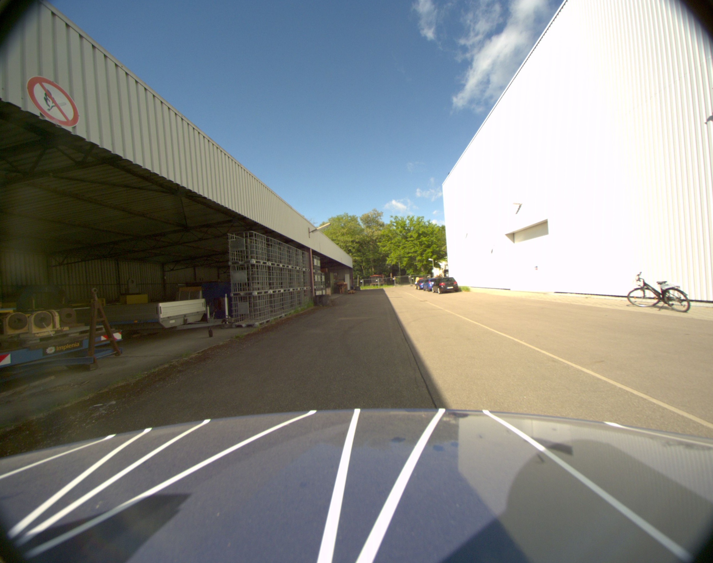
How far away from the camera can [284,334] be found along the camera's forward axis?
8.50 metres

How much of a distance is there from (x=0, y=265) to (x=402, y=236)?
50.4m

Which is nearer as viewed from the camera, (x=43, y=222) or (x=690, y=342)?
(x=690, y=342)

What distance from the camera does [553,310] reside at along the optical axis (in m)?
10.0

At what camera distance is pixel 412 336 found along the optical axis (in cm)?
736

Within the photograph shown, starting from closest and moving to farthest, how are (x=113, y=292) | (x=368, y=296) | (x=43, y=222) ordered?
(x=43, y=222), (x=113, y=292), (x=368, y=296)

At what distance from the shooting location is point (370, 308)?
48.7 feet

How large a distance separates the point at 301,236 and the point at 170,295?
16.0m

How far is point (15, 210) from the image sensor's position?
883 centimetres

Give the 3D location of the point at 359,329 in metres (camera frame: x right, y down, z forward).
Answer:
(0.07, 1.58, 8.68)

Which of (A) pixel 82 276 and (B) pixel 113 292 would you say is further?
(B) pixel 113 292

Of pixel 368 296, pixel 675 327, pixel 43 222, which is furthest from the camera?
pixel 368 296

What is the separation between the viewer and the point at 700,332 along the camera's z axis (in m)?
5.66

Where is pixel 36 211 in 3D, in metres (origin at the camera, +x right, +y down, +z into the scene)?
(-11.79, -2.66, 9.18)

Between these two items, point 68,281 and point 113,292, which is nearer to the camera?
point 68,281

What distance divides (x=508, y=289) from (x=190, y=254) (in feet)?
84.0

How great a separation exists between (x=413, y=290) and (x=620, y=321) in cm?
2625

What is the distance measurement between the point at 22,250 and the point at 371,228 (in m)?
55.4

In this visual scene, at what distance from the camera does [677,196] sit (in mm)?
8208

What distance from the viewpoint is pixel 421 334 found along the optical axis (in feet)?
24.9

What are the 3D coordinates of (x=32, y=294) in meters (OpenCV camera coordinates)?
(-17.07, 0.55, 13.14)

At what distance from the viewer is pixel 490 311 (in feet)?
36.9

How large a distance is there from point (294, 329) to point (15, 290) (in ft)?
51.8
